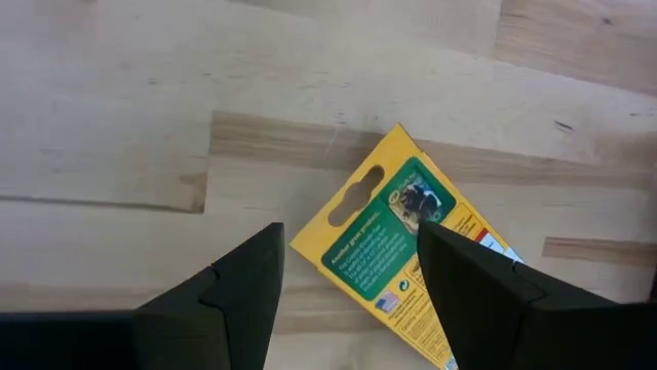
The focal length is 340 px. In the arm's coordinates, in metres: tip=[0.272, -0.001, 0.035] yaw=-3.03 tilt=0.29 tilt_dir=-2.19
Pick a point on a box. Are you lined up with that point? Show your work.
Box: pixel (361, 251)
Going straight down, the gripper lands at: (335, 216)
Error right in the image ≈ 0.013 m
Error up in the image ≈ -0.018 m
Image right, in the arm's axes = (cos(yaw), sin(yaw)) = (cos(-3.03), sin(-3.03)) = (-0.994, -0.111)
Image up, in the arm's axes = (-sin(yaw), cos(yaw)) = (0.111, -0.994)
Move = error right * image right + error up * image up = 0.013 * (-0.994, -0.111) + (-0.018) * (0.111, -0.994) = (-0.015, 0.016) m
Goal = tip + move = (0.272, -0.001) + (-0.015, 0.016) = (0.257, 0.015) m
Length of the move = sqrt((-0.015)^2 + 0.016^2) = 0.022 m
Lined up (within 0.02 m)? 0.022 >= 0.02, so no
